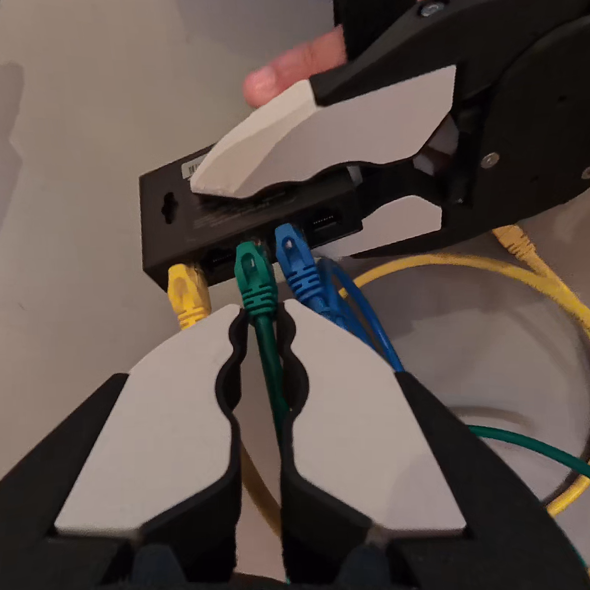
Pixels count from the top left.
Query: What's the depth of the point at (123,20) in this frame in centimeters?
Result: 32
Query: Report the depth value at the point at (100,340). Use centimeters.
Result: 29
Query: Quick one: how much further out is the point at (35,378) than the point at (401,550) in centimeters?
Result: 24
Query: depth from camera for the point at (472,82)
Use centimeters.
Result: 13
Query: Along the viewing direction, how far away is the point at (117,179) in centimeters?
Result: 31
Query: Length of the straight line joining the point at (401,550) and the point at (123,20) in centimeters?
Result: 39
